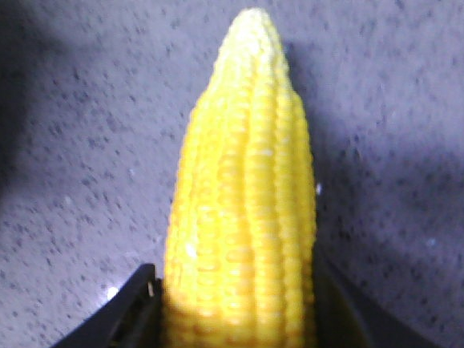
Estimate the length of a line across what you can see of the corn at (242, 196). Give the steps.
Physical size: about 4.2 cm
Opposite edges: (174, 196), (315, 196)
Size in the image = 315 - 174 = 141 px
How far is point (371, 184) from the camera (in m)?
0.150
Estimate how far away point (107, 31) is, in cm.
19.1
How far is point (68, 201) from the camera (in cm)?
17.6
